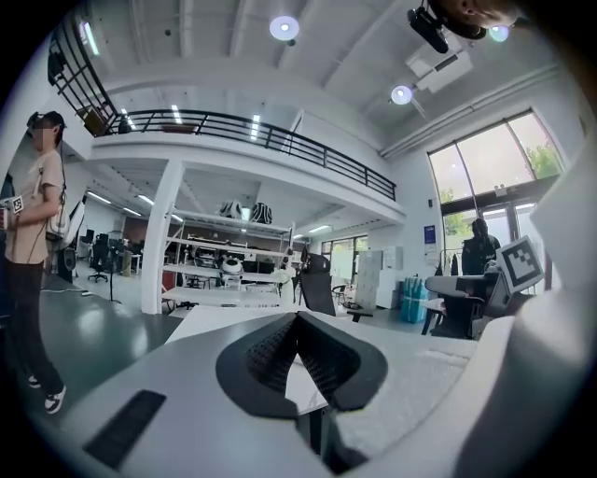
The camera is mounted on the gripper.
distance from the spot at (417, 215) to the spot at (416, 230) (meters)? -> 0.340 meters
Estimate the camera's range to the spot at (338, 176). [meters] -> 2.074 meters
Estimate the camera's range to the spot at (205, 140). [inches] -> 52.1 inches
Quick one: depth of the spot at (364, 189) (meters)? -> 2.302 meters
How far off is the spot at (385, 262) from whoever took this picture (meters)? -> 2.881 meters
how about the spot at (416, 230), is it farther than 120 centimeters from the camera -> yep
